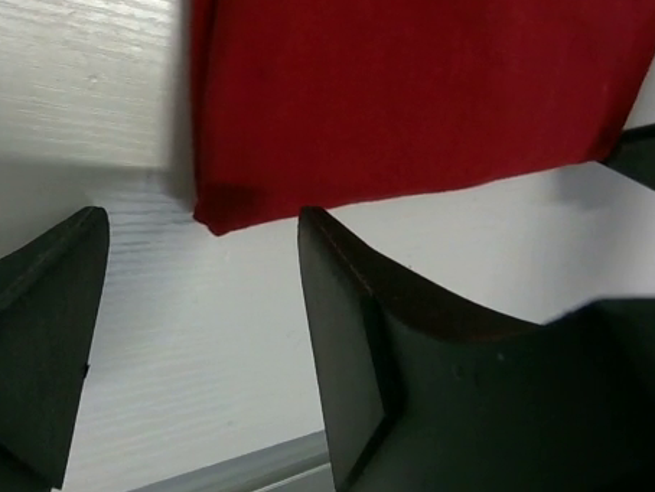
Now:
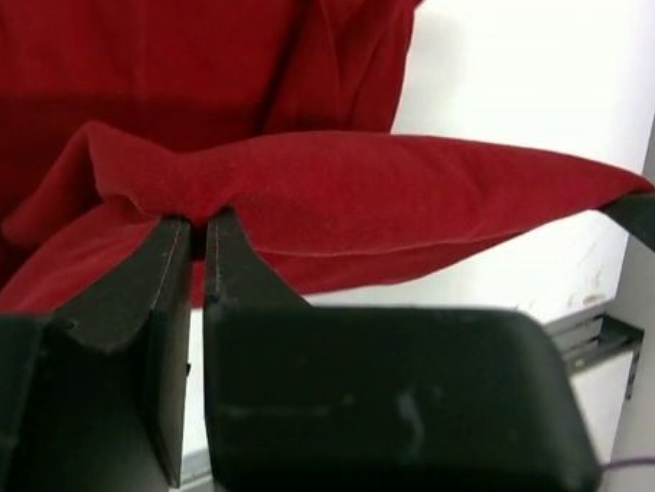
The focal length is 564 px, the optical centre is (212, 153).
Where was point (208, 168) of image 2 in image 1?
moved
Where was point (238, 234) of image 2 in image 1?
on the gripper
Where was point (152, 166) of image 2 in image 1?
moved
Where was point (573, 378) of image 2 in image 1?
on the gripper
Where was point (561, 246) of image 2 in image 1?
out of view
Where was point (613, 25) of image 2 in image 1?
out of view
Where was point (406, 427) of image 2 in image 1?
on the gripper
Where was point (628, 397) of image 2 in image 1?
out of view
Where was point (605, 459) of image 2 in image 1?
on the gripper
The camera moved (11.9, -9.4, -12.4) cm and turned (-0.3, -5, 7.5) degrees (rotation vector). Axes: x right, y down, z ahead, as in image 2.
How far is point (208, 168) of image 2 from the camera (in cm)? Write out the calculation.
Match in image 1: it moved, so can't triangulate
Depth by eye ≈ 15.2 cm
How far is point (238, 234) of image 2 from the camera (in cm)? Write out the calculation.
Match in image 1: it moves with the camera, so can't triangulate
Depth by eye ≈ 11.9 cm
